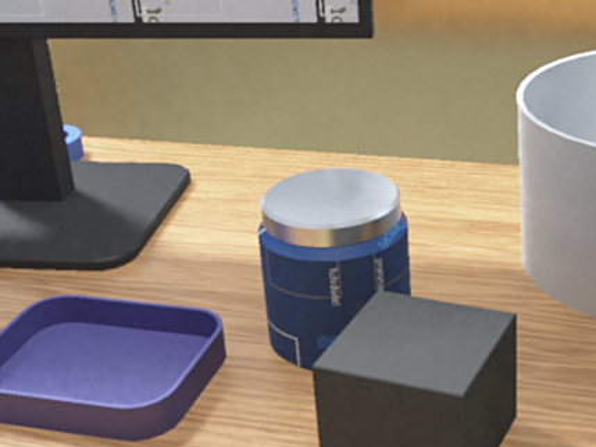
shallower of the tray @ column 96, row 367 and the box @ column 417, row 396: The box.
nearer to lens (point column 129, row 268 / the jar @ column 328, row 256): The jar @ column 328, row 256.
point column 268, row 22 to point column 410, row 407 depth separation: 24.7cm.
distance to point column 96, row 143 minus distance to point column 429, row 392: 49.9cm.
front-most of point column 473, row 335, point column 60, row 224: Point column 473, row 335.
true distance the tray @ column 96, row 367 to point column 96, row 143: 37.3cm.
